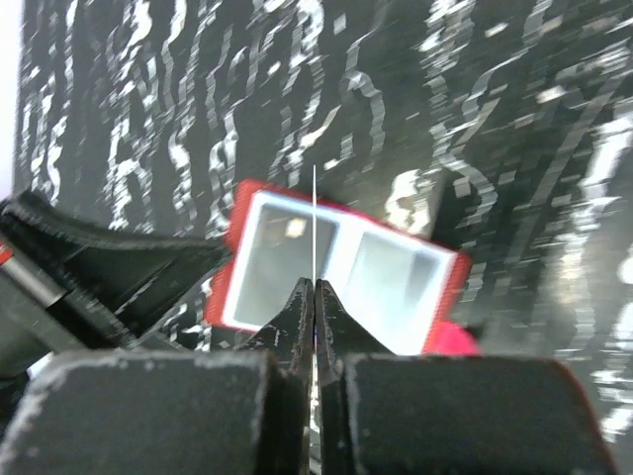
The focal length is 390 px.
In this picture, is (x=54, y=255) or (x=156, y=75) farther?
(x=156, y=75)

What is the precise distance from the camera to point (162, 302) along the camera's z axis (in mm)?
245

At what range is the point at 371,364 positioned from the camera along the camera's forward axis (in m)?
0.034

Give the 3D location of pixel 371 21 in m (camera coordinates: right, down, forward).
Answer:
(0.033, -0.145, 0.252)

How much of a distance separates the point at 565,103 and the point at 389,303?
14.8 cm

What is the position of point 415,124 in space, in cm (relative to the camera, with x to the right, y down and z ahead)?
(6.0, -7.3, 24.2)

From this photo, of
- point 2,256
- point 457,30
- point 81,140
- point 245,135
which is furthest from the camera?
point 81,140

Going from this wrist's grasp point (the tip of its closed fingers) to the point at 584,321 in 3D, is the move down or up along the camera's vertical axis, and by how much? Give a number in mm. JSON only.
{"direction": "down", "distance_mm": 23}

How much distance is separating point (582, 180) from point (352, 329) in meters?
0.174

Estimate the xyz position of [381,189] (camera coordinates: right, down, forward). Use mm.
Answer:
(40, -34, 256)

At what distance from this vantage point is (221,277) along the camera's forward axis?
263 millimetres

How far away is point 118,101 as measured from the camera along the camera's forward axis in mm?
391

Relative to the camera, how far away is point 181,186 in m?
0.351

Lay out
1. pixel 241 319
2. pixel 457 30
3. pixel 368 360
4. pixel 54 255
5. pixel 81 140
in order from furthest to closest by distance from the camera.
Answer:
pixel 81 140, pixel 241 319, pixel 457 30, pixel 54 255, pixel 368 360

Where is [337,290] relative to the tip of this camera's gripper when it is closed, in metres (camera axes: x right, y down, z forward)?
(0.014, 0.014, 0.114)

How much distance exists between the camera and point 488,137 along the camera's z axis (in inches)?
8.71

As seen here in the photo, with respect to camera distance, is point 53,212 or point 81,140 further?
point 81,140

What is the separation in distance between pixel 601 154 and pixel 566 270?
2.43 inches

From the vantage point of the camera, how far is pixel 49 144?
0.462 metres

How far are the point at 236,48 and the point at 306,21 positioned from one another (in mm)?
66

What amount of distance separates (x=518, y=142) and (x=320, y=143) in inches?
5.01

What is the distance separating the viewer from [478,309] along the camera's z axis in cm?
23.0

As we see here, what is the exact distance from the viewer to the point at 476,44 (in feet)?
0.727

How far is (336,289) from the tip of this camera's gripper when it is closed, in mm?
116

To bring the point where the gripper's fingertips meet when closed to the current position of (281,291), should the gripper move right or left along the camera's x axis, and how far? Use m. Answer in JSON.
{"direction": "left", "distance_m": 0.025}

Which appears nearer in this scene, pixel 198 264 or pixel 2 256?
pixel 2 256

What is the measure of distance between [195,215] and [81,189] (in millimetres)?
185
